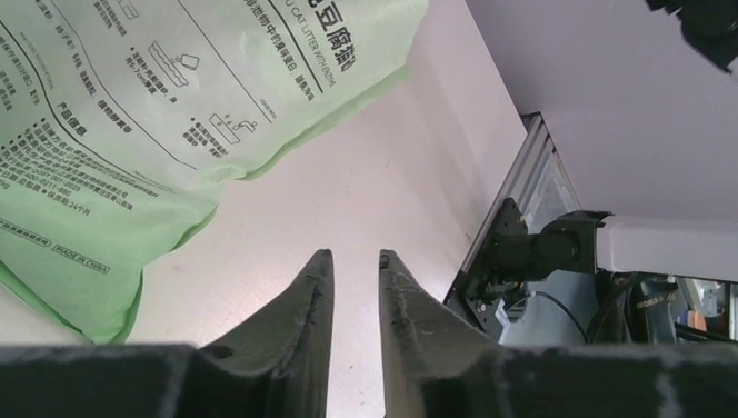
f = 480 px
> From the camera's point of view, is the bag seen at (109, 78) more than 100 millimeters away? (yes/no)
Yes
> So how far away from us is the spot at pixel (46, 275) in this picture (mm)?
248 millimeters
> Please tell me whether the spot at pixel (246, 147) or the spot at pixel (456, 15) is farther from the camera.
The spot at pixel (456, 15)
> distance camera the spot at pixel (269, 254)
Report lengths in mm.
406 millimeters
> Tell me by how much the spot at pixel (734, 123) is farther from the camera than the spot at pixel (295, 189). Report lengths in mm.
275 millimeters
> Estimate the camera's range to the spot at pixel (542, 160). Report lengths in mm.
823 millimeters
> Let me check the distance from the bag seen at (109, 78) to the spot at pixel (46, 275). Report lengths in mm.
114 millimeters
